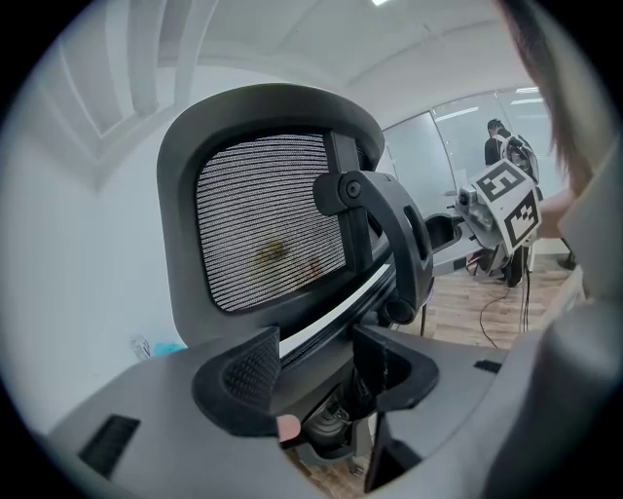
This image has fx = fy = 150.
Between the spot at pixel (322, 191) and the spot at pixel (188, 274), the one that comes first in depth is the spot at pixel (188, 274).
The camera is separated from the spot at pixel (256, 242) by 9.7cm.
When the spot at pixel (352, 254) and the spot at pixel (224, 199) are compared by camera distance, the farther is the spot at pixel (352, 254).
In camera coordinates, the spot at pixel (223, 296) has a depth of 8.8cm.
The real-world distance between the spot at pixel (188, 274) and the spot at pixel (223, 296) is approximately 2.7cm.
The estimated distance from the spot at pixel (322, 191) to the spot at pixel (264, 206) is 4.5cm.
